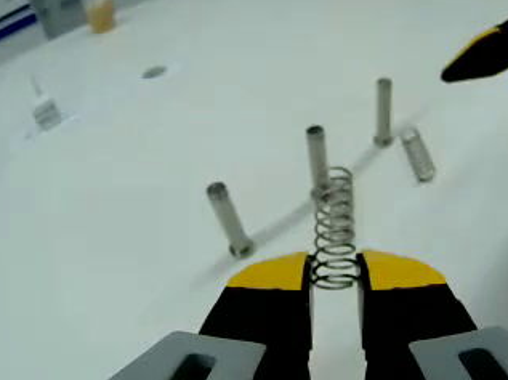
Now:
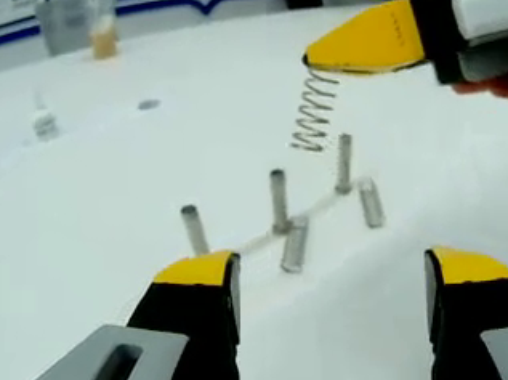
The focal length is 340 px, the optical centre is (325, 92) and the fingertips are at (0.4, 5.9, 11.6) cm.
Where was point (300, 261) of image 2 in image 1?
[349, 228]
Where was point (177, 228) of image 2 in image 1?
[205, 210]
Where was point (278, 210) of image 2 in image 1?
[317, 173]
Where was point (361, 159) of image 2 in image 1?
[398, 105]
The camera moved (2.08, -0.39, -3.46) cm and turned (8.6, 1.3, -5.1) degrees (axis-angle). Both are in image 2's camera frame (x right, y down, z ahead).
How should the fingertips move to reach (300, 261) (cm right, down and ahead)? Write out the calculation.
Same point in image 1: (349, 228)
Lens distortion: too large to triangulate
Depth ≈ 23.0 cm
Right of the camera ≈ -1.9 cm
Down from the camera ≈ 12.5 cm
From the fingertips = (right, down, depth) - fingertips = (-1.9, 12.5, 23.0) - (0.4, 5.9, 11.6) = (-2.3, 6.6, 11.4) cm
Would closing now pinch that exact spot? no
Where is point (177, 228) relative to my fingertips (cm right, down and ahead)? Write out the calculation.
Same point in image 1: (205, 210)
Lens distortion: too large to triangulate
Depth ≈ 25.4 cm
Right of the camera ≈ -12.6 cm
Down from the camera ≈ 11.5 cm
From the fingertips = (right, down, depth) - fingertips = (-12.6, 11.5, 25.4) - (0.4, 5.9, 11.6) = (-13.0, 5.6, 13.8) cm
Would closing now pinch that exact spot? no
